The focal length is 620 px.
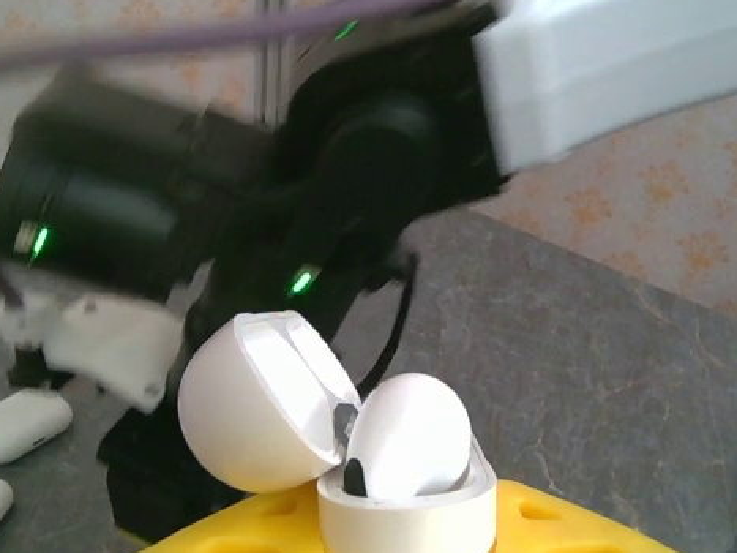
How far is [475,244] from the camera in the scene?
71.4cm

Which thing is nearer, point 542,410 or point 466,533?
point 466,533

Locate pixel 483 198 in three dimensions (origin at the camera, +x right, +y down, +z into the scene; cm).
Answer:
(3.7, -2.5, 19.6)

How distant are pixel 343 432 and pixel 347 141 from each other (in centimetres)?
10.8

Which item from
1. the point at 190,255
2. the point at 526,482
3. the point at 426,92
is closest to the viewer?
the point at 426,92

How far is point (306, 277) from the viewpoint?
21.1cm

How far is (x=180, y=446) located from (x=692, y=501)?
0.397 metres

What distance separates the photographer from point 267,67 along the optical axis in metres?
0.880

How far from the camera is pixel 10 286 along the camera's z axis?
0.265 metres

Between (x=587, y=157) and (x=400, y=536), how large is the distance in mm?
727

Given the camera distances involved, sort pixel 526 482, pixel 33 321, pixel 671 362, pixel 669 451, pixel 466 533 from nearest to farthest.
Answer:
pixel 466 533
pixel 33 321
pixel 526 482
pixel 669 451
pixel 671 362

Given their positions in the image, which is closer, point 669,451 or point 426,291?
point 669,451

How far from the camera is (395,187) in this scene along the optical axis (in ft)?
0.581

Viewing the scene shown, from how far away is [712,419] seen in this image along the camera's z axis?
1.751 feet

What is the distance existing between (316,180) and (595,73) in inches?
3.46

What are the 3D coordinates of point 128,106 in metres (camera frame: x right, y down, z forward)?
(-0.077, -0.055, 0.205)

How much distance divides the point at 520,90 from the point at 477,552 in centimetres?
14.2

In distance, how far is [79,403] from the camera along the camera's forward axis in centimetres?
47.0

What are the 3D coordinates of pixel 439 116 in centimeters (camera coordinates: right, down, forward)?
(2.1, -4.6, 17.9)

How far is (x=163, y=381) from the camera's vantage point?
27.1cm

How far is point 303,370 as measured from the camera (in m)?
0.077

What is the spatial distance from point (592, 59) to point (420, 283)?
18.50 inches
